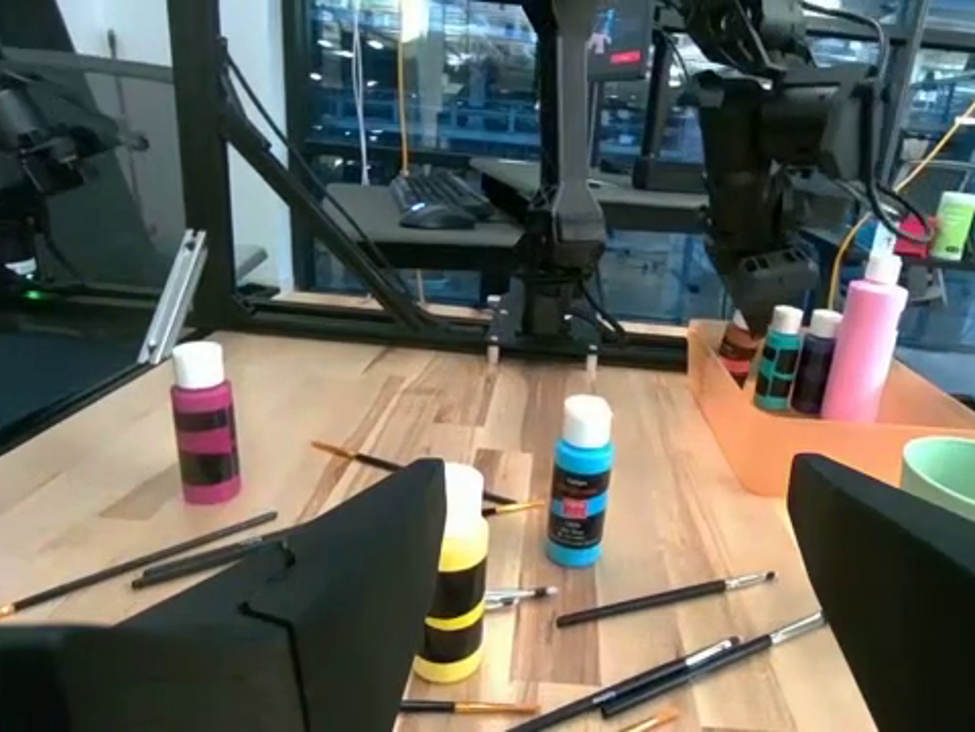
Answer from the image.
Query: Where do I need to move, side to side and up and down, to be pointing at the green cup at <971, 476> in cm? Just the number. Use signs: + is right and up.
Result: [+20.7, -12.4]
Query: Give me the fingertip distance to the orange tray at <760, 436>. In cm, please. Just the number.
Result: 39.0
Query: For alignment with the yellow bottle at <447, 657>, is a left correction of the hand required? Reply YES or NO.
Result: YES
